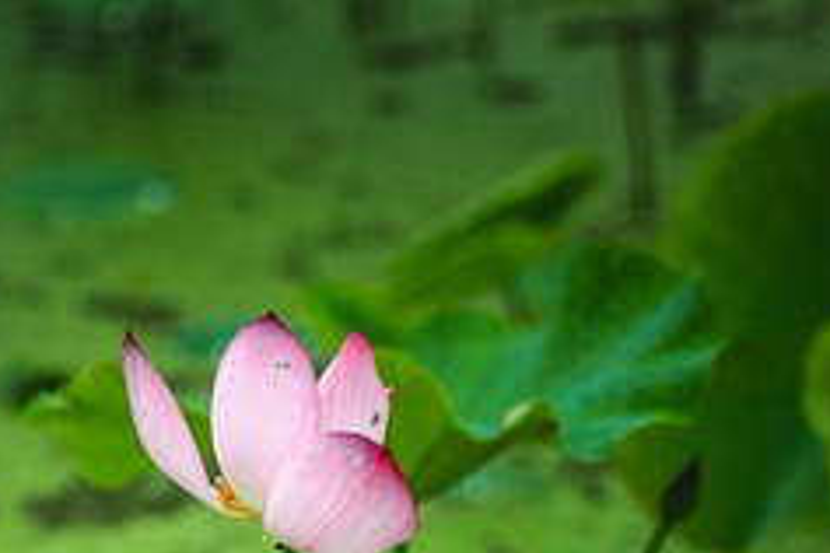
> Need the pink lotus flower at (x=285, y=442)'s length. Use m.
Roughly 0.15 metres at its longest.
